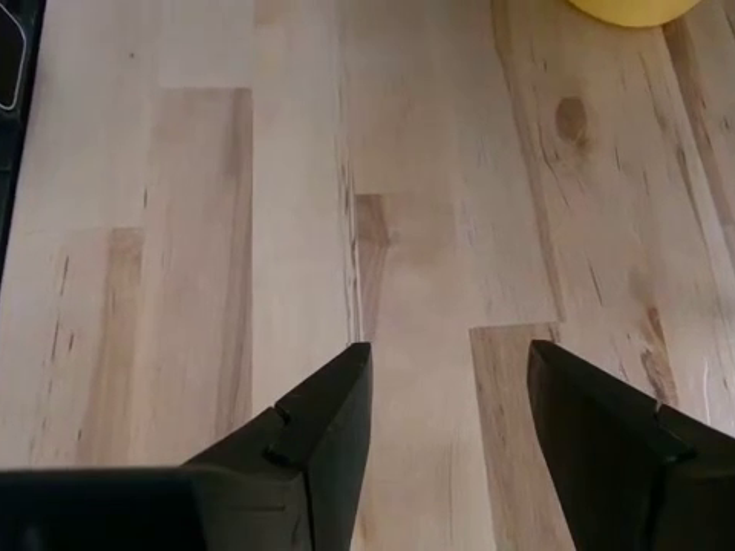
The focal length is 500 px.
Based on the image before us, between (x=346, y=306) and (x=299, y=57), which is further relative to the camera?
(x=299, y=57)

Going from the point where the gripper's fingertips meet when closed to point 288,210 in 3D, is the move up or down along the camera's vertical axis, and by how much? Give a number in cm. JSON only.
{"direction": "up", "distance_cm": 4.7}

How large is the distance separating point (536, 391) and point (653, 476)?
0.039 m

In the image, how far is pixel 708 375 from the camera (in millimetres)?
203

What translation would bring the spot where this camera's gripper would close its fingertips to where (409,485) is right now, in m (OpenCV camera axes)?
(-0.004, 0.061, 0.080)

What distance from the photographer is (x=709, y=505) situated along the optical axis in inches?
1.90

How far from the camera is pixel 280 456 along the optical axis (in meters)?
0.062

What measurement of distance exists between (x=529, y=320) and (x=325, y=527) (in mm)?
159

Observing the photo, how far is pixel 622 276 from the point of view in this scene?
0.217m

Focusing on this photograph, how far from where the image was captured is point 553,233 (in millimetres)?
222

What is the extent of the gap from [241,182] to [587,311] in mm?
162

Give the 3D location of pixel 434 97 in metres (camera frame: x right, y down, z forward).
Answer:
(0.033, -0.088, 0.244)

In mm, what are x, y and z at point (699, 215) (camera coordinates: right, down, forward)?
(161, -30, 228)

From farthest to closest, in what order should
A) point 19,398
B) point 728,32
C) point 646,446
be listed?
point 728,32
point 19,398
point 646,446

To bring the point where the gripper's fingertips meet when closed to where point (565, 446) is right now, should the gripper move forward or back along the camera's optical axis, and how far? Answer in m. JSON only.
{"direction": "back", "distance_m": 0.025}

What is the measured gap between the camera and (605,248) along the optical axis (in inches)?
8.70

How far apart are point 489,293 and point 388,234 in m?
0.051

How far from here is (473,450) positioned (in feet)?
0.629

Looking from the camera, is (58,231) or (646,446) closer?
(646,446)

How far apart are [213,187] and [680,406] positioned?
22.1 centimetres

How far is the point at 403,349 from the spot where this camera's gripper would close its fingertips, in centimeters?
9.7

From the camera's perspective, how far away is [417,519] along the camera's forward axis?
18.4 centimetres

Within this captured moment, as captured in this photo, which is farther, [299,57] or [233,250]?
[299,57]

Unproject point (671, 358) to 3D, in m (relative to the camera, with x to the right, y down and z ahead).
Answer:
(0.132, 0.036, 0.205)

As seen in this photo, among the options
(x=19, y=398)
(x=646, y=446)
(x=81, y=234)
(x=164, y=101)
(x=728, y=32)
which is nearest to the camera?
(x=646, y=446)

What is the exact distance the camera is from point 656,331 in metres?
0.209

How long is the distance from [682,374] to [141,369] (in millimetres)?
222
